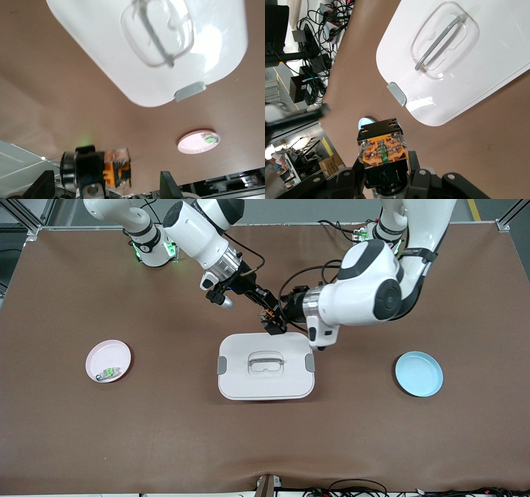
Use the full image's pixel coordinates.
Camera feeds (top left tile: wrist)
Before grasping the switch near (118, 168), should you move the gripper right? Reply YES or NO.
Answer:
YES.
